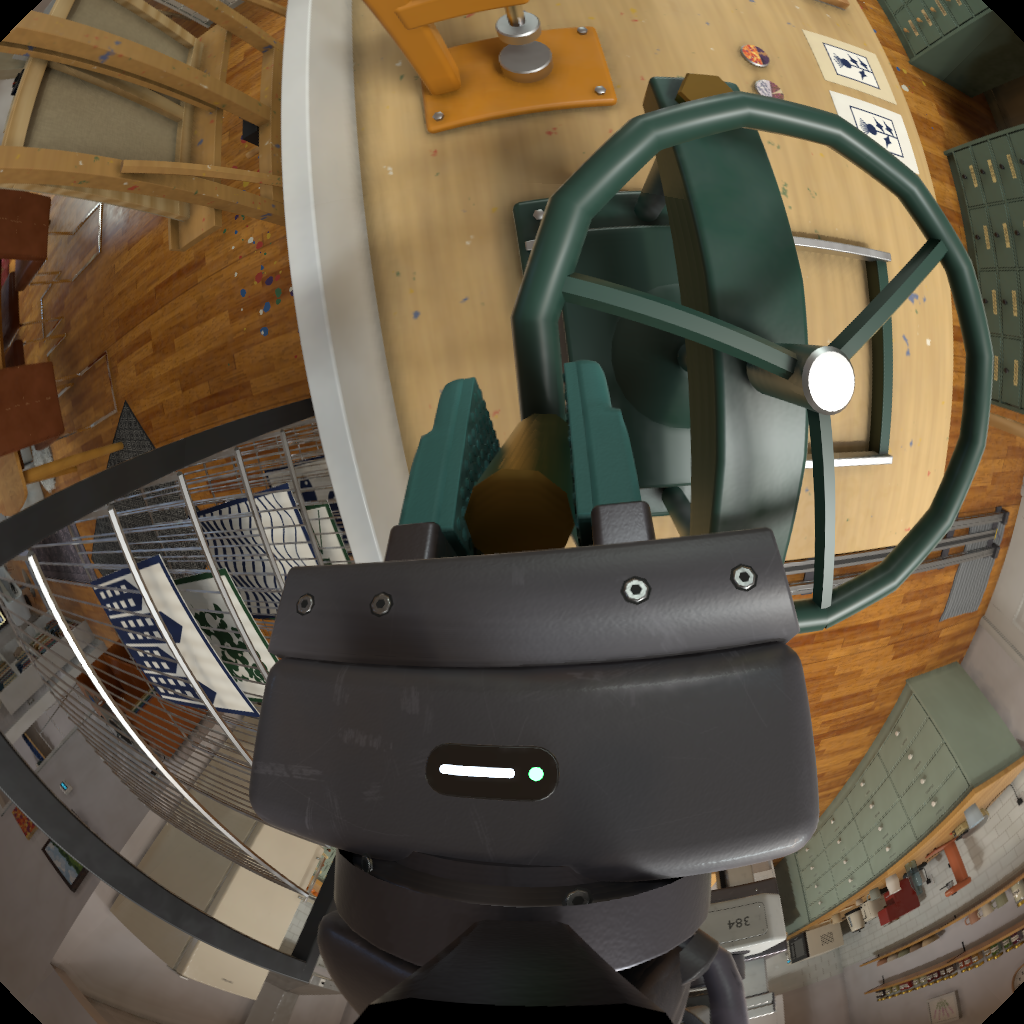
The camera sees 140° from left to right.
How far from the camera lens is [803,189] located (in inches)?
12.93

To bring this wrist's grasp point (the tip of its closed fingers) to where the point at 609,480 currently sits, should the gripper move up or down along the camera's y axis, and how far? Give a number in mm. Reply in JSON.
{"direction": "down", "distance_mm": 23}

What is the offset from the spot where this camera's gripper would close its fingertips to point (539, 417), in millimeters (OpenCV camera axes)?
(4, -3, 15)

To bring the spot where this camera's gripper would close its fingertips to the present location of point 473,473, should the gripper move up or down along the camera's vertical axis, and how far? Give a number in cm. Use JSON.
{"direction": "down", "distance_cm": 2.0}

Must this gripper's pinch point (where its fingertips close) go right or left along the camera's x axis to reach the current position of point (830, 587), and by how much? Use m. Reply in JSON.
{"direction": "right", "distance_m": 0.151}

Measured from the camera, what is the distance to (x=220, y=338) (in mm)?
1388

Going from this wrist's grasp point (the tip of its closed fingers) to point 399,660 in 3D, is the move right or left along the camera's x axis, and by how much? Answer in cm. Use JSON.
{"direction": "left", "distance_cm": 2.4}

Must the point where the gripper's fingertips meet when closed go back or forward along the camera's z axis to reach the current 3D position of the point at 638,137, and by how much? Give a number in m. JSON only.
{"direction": "back", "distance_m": 0.024}

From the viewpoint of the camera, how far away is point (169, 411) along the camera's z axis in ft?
5.123

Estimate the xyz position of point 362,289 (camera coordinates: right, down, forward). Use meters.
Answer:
(-0.180, -0.268, 0.434)

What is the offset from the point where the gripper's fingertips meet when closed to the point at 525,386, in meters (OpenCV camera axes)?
(-0.001, -0.016, 0.021)

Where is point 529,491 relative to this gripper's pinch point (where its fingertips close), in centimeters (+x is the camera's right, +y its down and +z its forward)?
(-0.2, 2.5, -4.1)

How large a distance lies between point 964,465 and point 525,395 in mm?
231

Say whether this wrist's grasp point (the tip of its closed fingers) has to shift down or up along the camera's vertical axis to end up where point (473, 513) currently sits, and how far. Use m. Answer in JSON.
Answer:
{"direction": "down", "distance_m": 0.030}

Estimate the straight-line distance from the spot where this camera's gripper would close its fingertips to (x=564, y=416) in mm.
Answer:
33

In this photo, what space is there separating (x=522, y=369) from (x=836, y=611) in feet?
0.626

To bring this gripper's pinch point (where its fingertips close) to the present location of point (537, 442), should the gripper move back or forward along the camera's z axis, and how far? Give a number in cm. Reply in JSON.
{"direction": "back", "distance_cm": 2.0}

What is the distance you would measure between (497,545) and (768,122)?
0.634 feet

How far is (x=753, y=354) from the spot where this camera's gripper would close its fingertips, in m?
0.092

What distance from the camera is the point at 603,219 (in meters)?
0.376
